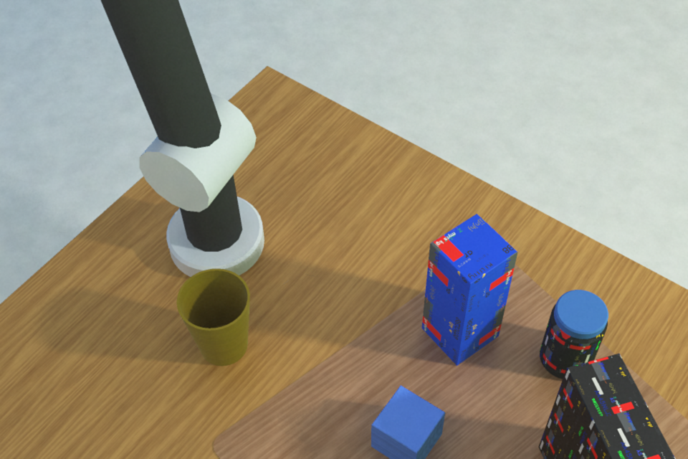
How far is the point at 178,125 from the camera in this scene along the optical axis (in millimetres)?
1119

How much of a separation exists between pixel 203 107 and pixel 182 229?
266 millimetres

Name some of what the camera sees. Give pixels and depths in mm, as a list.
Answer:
- jar (573,331): 1135 mm
- cube (407,427): 1122 mm

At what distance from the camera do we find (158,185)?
1.202 meters

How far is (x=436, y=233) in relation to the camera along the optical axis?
1370mm

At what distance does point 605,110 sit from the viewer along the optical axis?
241.9cm

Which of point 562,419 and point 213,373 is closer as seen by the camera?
point 562,419

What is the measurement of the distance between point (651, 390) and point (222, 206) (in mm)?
598

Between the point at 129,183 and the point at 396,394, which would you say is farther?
the point at 129,183

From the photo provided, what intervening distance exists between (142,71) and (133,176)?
1285 mm

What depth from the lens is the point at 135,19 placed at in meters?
1.006

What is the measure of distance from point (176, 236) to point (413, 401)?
41.7 centimetres

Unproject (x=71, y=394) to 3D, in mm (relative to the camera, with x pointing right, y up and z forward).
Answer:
(-350, -212, 1225)

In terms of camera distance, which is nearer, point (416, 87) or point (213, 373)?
point (213, 373)

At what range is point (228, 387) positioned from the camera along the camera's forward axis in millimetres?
1228

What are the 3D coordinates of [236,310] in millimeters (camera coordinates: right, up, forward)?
(-141, -105, 1248)

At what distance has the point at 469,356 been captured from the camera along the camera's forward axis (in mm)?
1245

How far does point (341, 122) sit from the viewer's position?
1502 mm
